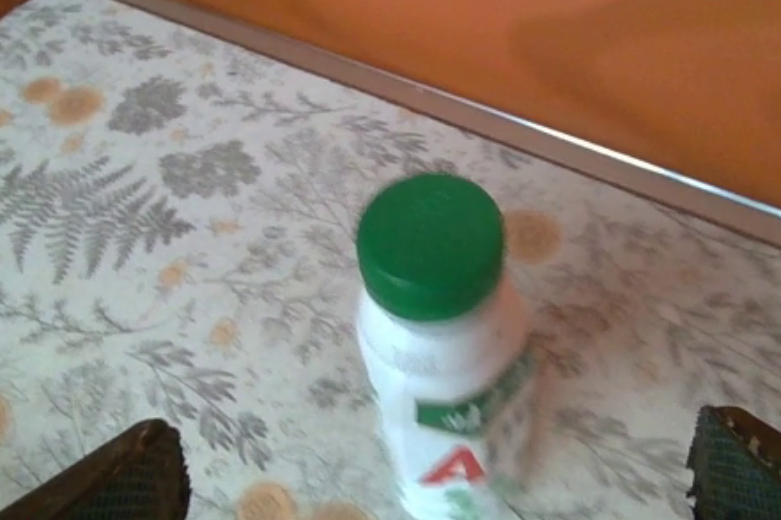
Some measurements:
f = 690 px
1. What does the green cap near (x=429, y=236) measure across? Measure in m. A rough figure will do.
Approximately 0.04 meters.
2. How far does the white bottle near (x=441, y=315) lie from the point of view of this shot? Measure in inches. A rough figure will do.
Approximately 7 inches.
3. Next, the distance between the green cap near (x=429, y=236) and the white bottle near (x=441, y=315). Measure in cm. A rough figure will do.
Approximately 2 centimeters.
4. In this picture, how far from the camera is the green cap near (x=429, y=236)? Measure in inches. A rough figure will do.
Approximately 7 inches.
